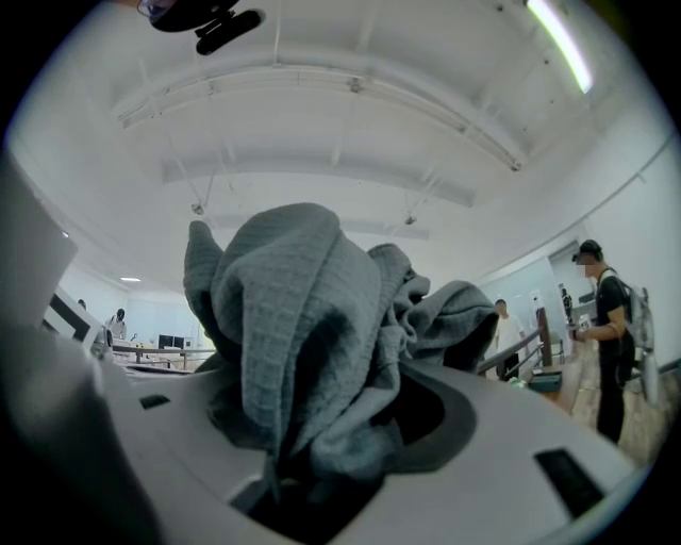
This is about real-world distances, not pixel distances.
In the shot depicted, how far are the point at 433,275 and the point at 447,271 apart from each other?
0.45 m

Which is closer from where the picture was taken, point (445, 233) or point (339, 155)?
point (339, 155)

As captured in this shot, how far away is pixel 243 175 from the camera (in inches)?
78.19

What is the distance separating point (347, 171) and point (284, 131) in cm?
102.8

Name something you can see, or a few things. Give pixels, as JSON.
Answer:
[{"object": "cloth", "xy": [310, 330]}]

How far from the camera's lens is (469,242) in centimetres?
295.3

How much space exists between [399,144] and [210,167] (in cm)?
273.9

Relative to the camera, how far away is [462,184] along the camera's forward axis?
2356mm

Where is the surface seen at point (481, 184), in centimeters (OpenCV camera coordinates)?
(265.0, -173.7, 226.3)

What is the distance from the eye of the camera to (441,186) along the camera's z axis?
2475 mm

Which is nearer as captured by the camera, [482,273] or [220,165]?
[220,165]

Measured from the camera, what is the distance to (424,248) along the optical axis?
4.33 m

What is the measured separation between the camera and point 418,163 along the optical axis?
6.781 feet

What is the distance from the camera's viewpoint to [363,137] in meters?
1.73

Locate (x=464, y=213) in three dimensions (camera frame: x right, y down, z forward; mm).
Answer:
(2770, -1414, 3024)

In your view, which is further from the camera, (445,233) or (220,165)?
(445,233)

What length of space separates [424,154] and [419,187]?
56.9 cm

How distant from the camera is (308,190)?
2536 mm
